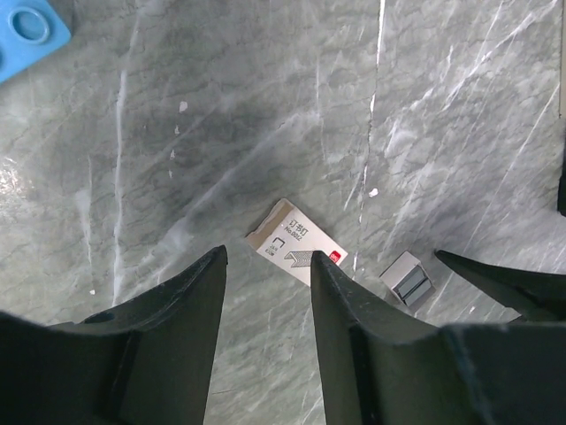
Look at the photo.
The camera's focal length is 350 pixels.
* **jaw tip to the small white cardboard staple box at <286, 238> distance (mm):** 32
* **the blue plate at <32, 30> offset from the gripper tips along pointing direction (mm):** 19
* **end effector lateral offset to the blue plate (mm; use signs: + is right):** -64
